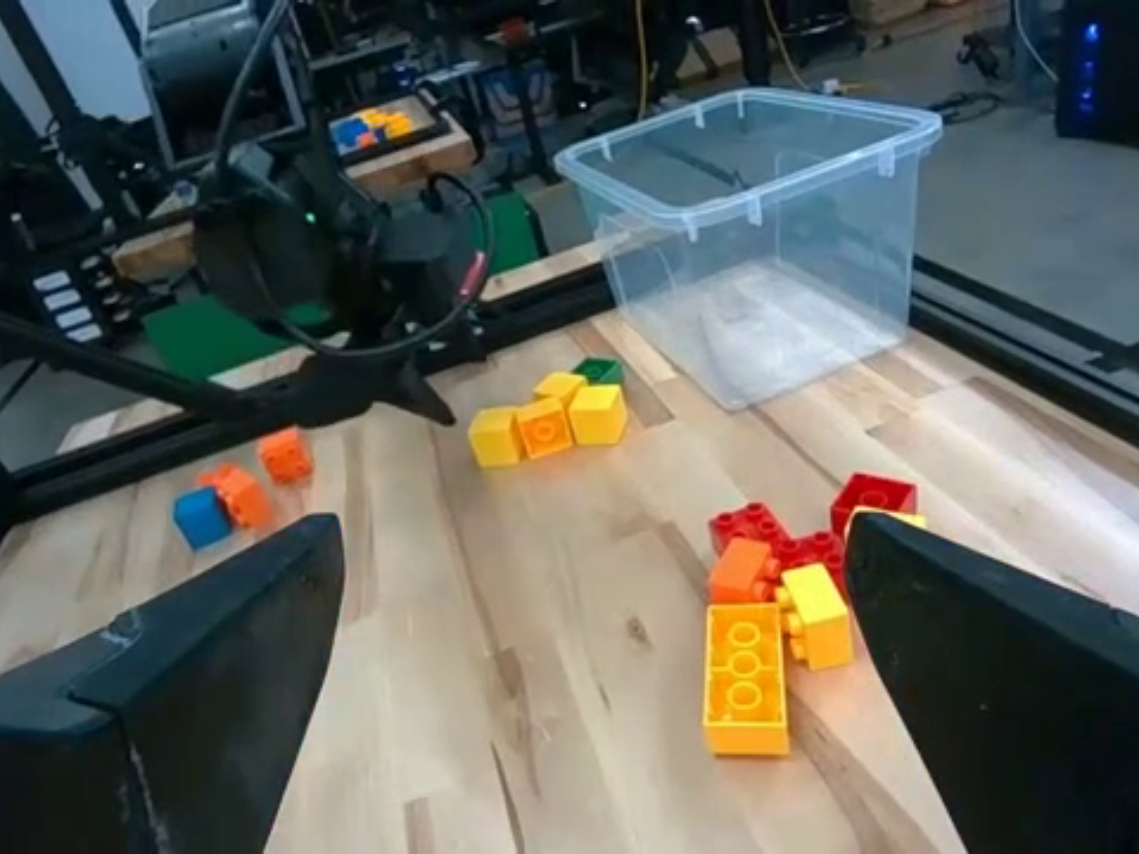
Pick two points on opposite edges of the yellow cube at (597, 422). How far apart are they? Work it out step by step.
Physical size ≈ 4.1 cm
Opposite edges: (597, 385), (597, 444)
Apparent size = 444 - 385 = 59 px
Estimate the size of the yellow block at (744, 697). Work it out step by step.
Physical size ≈ 6.4 cm
Opposite edges: (741, 607), (747, 754)
Apparent size = √((747 - 741)² + (754 - 607)²) = 147 px
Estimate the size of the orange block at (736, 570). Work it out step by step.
Physical size ≈ 3.1 cm
Opposite edges: (713, 570), (779, 570)
Apparent size = 779 - 713 = 66 px
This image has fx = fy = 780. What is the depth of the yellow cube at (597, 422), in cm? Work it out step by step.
Depth = focal length × physical size / apparent size = 780 × 4.1 / 59 = 54.2 cm
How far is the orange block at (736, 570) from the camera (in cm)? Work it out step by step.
Depth = focal length × physical size / apparent size = 780 × 3.1 / 66 = 36.6 cm
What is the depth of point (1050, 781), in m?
0.07
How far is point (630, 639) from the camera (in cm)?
38.2
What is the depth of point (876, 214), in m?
0.47
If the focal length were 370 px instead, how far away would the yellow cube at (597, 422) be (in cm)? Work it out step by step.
Depth = focal length × physical size / apparent size = 370 × 4.1 / 59 = 25.7 cm
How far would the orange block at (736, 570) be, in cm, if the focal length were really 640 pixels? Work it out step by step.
Depth = focal length × physical size / apparent size = 640 × 3.1 / 66 = 30.1 cm
